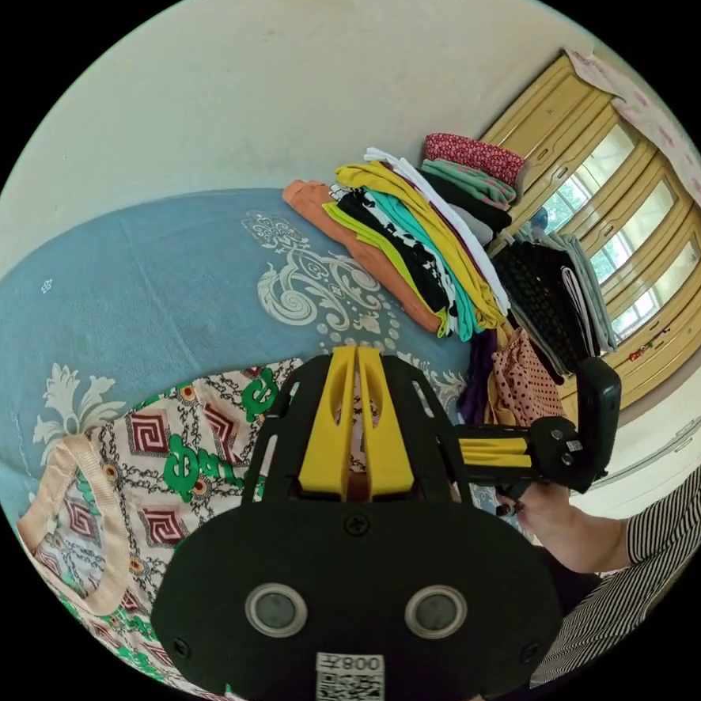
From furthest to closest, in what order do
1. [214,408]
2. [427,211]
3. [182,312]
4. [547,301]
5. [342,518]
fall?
[547,301]
[427,211]
[182,312]
[214,408]
[342,518]

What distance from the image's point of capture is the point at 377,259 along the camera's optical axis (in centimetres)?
38.6

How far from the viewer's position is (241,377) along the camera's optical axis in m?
0.21

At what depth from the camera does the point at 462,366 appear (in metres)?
0.41

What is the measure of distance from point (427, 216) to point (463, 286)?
12.5cm

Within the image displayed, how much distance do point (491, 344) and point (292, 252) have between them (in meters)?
0.44

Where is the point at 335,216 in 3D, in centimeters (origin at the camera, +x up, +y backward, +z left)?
(25.3, -37.8, 3.0)

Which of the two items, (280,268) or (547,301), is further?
(547,301)

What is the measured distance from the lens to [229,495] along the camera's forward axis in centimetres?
14.9

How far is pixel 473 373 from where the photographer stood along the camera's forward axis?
0.40 meters

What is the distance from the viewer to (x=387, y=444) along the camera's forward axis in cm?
7.2

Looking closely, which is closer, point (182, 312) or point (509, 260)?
point (182, 312)

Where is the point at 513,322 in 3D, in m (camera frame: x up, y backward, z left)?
(0.093, -0.588, -0.517)

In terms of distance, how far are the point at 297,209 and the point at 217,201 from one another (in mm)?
168

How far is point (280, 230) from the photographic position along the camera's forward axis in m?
0.37

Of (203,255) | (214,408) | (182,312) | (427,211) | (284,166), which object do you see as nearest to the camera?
(214,408)

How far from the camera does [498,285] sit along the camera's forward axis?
0.32 meters

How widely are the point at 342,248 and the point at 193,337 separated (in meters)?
0.34

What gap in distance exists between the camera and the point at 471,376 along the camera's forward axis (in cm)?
39.2

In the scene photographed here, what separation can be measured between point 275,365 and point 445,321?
11.76 inches

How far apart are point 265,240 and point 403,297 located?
0.853ft

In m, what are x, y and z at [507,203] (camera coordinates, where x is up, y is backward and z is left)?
(0.500, -0.537, -0.522)
